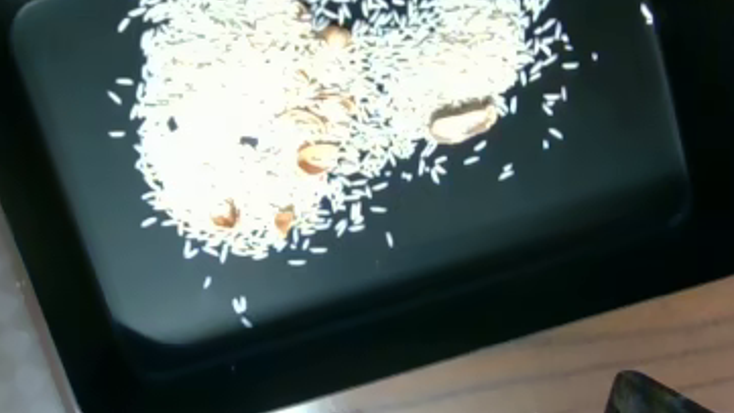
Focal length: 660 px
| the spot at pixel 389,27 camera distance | 10.4 inches. |
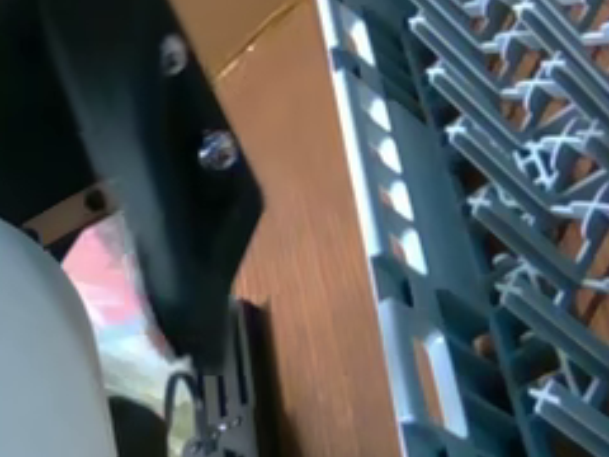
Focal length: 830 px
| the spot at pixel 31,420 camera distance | 3.1 inches. |
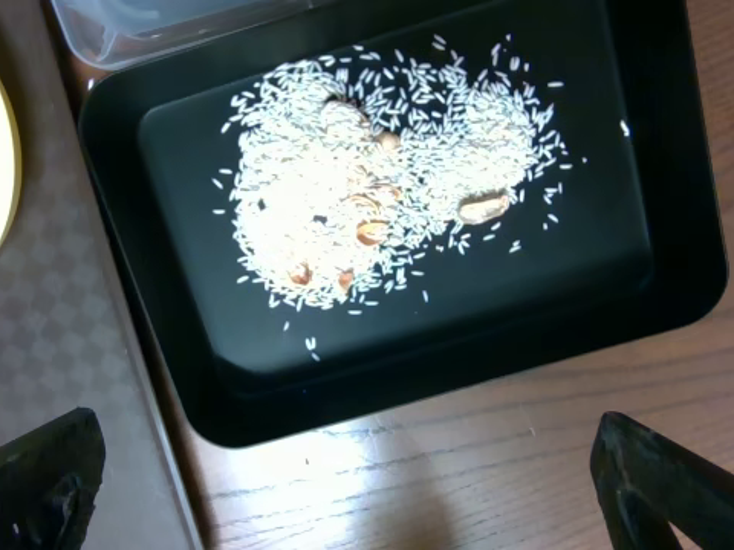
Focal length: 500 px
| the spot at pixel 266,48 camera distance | 9.2 inches. |
